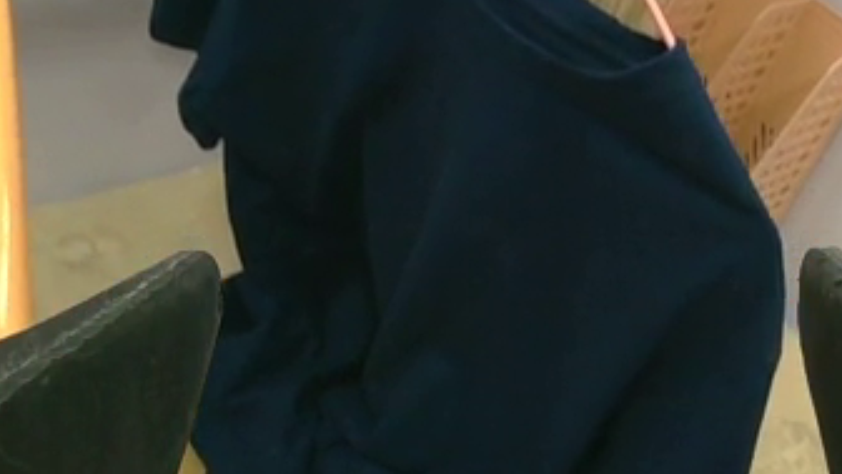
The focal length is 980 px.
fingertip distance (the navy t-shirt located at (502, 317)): 39.3 centimeters
